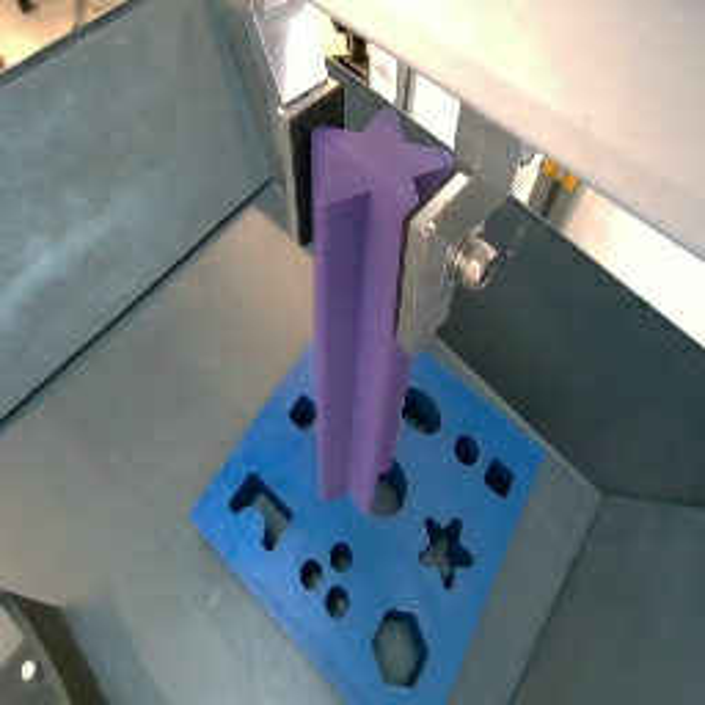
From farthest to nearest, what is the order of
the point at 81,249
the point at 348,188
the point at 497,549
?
the point at 81,249 > the point at 497,549 > the point at 348,188

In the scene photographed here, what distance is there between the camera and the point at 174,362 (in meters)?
0.479

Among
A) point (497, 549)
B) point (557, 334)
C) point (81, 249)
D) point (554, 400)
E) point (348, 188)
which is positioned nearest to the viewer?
point (348, 188)

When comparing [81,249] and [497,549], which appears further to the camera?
[81,249]

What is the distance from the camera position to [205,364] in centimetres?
47.9

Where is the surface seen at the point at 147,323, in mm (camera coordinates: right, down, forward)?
(-229, -25, 498)

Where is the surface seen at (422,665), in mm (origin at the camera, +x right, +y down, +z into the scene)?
(61, 184, 334)

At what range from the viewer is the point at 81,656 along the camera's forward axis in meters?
0.361

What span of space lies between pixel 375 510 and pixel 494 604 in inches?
4.86

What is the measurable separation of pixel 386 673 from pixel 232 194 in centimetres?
44.9

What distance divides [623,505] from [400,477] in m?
0.215

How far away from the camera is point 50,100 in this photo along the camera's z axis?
0.456 meters

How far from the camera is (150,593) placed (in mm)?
387

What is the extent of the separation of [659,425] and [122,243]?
0.560 m

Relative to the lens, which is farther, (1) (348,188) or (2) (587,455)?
(2) (587,455)

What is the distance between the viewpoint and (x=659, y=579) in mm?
346

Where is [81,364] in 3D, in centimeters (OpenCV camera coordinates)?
(-29.3, 1.1, 47.5)

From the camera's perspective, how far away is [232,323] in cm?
50.0

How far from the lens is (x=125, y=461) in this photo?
0.434 metres

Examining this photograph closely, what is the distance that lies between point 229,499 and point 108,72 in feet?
1.281

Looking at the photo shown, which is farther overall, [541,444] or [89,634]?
[541,444]

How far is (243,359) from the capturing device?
0.482m

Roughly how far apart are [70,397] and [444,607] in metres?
0.411
